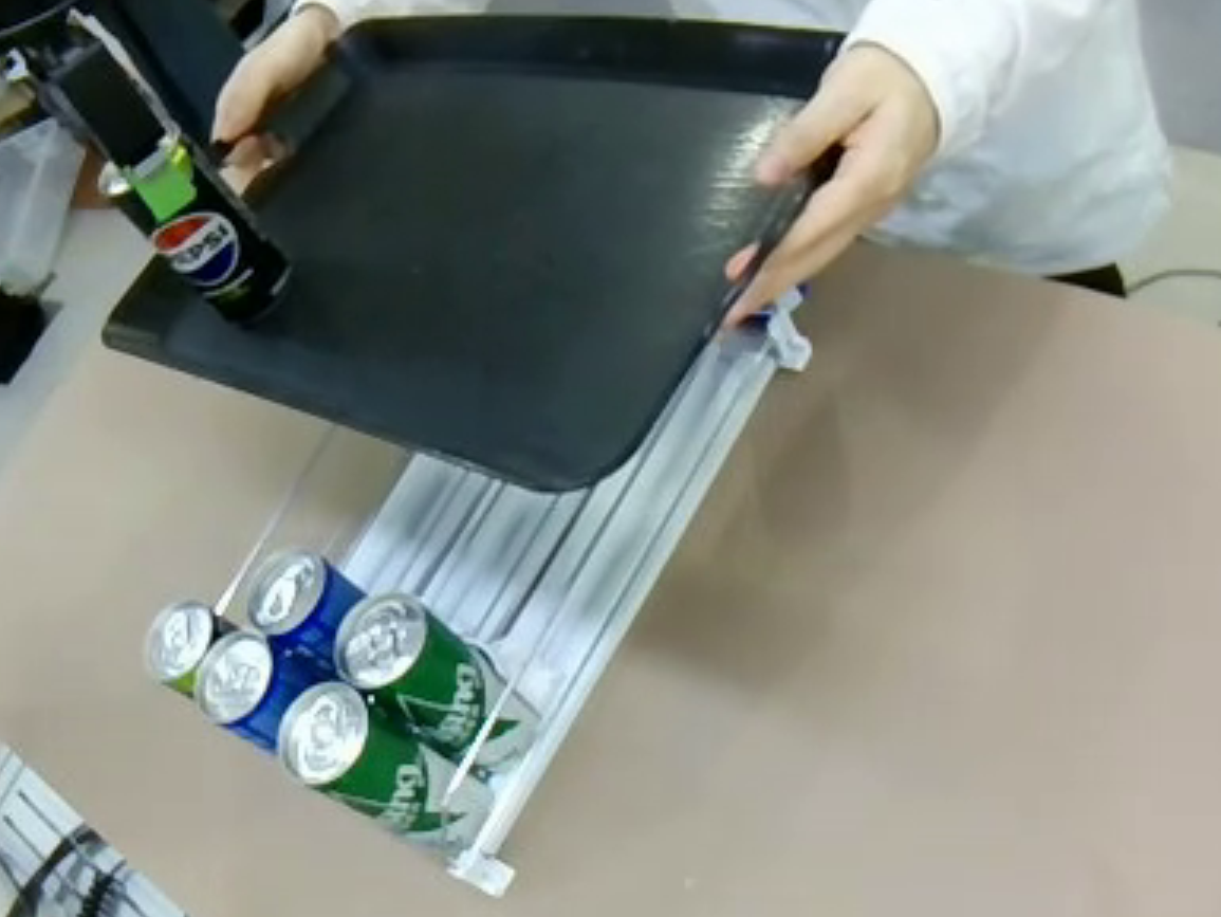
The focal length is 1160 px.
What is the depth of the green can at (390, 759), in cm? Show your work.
True span ≈ 4.4 cm
Edge pixels: (356, 806), (409, 734)
Span in the image = sqrt((409 - 356)^2 + (806 - 734)^2) = 89 px
Depth = focal length * true span / span in the image = 1160 * 4.4 / 89 = 57.3 cm
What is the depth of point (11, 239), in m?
2.909
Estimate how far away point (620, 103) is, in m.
0.585
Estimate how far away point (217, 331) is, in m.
0.645
